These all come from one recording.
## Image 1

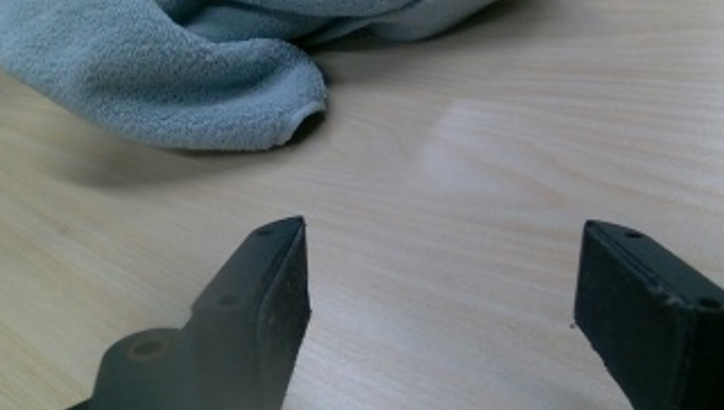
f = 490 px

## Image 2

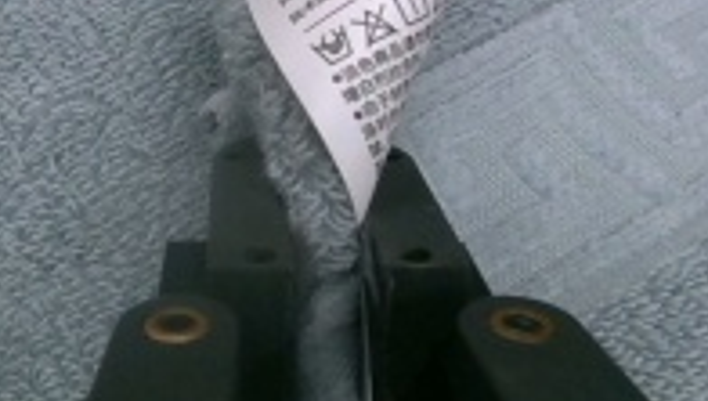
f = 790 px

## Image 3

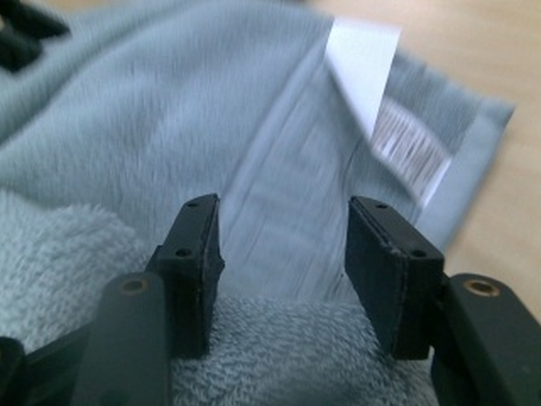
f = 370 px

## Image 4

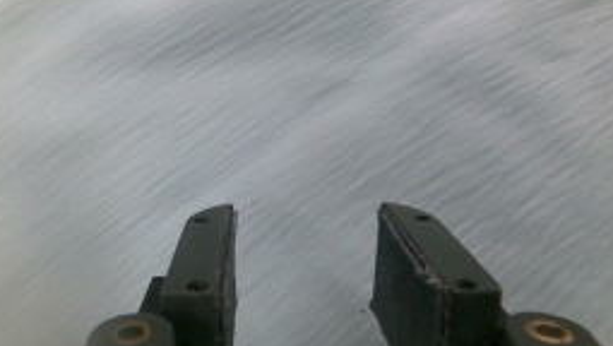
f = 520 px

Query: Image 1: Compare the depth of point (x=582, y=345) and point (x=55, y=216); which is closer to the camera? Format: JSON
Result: {"estimate": "point (x=582, y=345)"}
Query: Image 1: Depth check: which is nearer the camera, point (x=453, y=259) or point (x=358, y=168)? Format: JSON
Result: {"estimate": "point (x=453, y=259)"}
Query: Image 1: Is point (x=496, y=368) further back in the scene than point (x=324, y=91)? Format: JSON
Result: {"estimate": false}
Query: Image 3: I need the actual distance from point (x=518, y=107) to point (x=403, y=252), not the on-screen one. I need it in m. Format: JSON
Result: {"estimate_m": 0.158}
